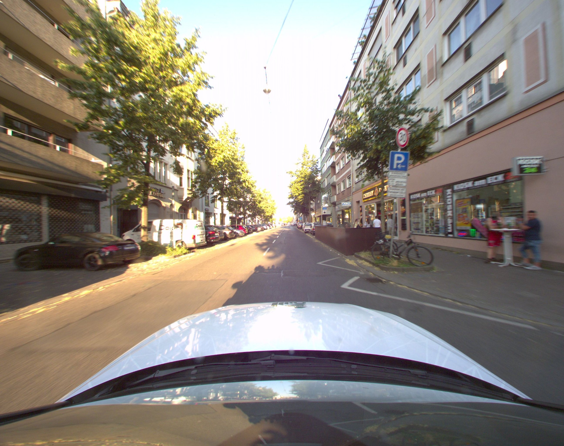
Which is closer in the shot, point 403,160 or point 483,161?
point 403,160

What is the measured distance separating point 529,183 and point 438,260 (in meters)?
3.22

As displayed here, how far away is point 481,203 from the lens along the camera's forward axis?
1198 centimetres

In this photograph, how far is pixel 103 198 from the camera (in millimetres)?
13390

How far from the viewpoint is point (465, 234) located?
27.6ft

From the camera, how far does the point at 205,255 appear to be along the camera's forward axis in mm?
10724

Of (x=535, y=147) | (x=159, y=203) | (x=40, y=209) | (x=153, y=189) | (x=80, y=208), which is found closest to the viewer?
(x=535, y=147)

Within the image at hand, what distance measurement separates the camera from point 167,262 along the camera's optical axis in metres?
9.01

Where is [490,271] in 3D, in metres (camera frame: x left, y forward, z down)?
(-5.51, 5.67, 1.31)

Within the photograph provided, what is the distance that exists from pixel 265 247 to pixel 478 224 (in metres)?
10.0

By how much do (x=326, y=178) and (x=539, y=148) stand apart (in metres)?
32.3

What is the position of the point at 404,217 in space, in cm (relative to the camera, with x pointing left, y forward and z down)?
(-703, 1256, -28)

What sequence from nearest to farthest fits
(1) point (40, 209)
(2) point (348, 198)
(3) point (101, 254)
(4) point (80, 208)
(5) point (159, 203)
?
1. (3) point (101, 254)
2. (1) point (40, 209)
3. (4) point (80, 208)
4. (5) point (159, 203)
5. (2) point (348, 198)

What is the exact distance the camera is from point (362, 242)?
32.1 ft

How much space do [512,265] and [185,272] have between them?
9928 mm

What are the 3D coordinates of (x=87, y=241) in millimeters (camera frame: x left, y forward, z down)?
(7351, 7811, 711)

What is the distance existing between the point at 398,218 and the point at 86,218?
19.1 metres

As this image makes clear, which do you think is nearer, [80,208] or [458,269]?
[458,269]

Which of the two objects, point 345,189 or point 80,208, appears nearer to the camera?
point 80,208

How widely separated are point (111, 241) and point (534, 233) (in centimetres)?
1344

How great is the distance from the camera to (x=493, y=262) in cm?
657

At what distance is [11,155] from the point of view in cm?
831

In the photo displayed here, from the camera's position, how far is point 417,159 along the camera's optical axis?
7.52m
